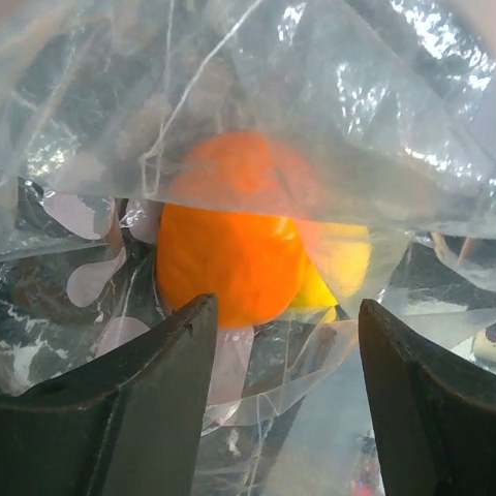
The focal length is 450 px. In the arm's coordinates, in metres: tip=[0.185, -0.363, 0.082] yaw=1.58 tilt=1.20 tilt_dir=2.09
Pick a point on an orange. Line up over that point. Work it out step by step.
Orange: pixel (231, 253)
Going straight down, the gripper lands at: (222, 291)
Offset right in the picture ≈ 0.002 m
Offset up in the picture ≈ 0.014 m
Picture right, in the arm's axes = (cos(yaw), sin(yaw)) = (cos(1.58), sin(1.58)) = (-0.009, 1.000)
Picture up, in the arm's axes = (-sin(yaw), cos(yaw)) = (-1.000, -0.009)
Move = offset right · picture right + offset up · picture up = 0.002 · (-0.009, 1.000) + 0.014 · (-1.000, -0.009) = (-0.014, 0.002) m
Target = tip + move = (0.185, -0.363) + (-0.014, 0.002) = (0.171, -0.361) m
Distance to move = √((-0.014)² + 0.002²) = 0.014 m
Already lined up (within 0.02 m)? 0.014 < 0.02, so yes
